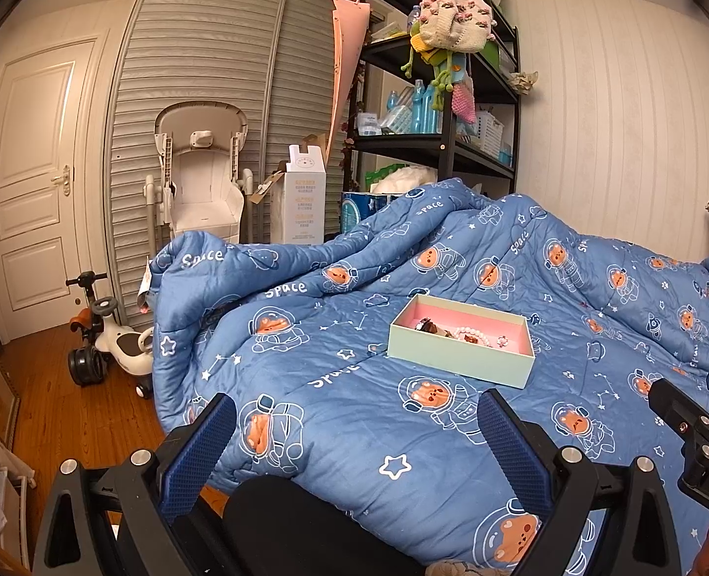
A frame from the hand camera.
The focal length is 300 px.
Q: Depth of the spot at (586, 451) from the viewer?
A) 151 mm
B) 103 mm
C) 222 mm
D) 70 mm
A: C) 222 mm
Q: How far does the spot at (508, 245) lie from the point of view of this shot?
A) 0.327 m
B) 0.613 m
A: B) 0.613 m
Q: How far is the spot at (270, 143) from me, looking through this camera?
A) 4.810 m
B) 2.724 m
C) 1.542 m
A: C) 1.542 m
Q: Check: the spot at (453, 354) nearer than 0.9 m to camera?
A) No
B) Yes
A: B) Yes
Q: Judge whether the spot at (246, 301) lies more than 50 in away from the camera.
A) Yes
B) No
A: B) No
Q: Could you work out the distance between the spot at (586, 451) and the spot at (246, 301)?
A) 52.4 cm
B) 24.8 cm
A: A) 52.4 cm
